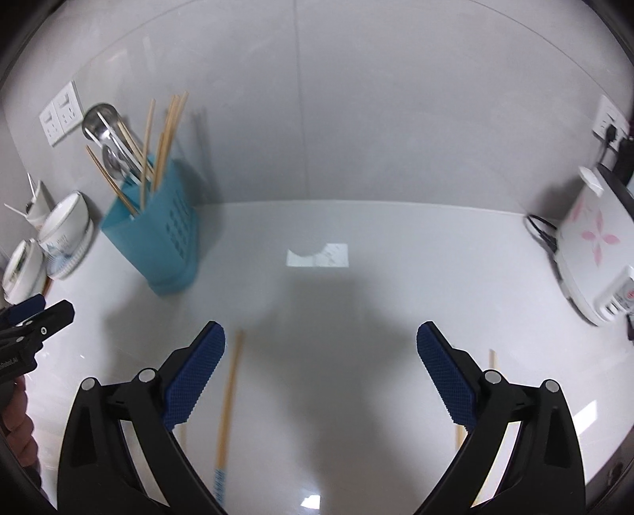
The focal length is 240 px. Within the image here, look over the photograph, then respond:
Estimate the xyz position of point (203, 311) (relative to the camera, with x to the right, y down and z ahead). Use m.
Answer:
(-0.147, 0.066, 0.270)

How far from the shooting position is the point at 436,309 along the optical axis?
0.864 ft

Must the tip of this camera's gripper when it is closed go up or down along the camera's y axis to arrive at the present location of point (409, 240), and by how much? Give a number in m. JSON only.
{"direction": "up", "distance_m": 0.061}

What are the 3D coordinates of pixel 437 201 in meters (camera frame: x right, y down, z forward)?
(0.191, -0.095, 0.367)

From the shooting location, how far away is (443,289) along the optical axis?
280 mm

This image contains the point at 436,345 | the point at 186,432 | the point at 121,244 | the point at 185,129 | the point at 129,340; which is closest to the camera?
the point at 436,345

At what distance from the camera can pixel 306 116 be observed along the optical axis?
0.27m

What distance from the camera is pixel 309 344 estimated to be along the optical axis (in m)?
0.25

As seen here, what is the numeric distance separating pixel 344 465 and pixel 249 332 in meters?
0.17

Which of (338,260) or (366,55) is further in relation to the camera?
(338,260)

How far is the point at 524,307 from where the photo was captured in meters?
0.25

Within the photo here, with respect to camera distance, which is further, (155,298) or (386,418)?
(155,298)

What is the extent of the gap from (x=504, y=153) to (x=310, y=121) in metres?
0.30

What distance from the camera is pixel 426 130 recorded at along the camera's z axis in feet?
0.90

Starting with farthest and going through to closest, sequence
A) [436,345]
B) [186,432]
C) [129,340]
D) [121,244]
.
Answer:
[129,340] → [121,244] → [186,432] → [436,345]

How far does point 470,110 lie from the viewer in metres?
0.24

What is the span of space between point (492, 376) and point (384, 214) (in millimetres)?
320

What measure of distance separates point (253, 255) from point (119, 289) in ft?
0.79

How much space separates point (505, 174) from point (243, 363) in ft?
1.54

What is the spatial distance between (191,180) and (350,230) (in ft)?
0.88

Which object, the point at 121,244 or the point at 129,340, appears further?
the point at 129,340

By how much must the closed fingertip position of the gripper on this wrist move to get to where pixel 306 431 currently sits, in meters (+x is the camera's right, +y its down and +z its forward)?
(-0.016, 0.129, 0.061)

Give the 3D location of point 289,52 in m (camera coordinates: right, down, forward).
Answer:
(-0.038, -0.234, 0.203)

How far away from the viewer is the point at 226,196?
0.37m

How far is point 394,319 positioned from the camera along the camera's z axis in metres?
0.26

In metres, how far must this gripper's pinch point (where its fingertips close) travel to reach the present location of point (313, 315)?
0.14

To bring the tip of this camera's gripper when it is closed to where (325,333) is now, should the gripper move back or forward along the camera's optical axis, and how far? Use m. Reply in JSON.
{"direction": "forward", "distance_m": 0.124}
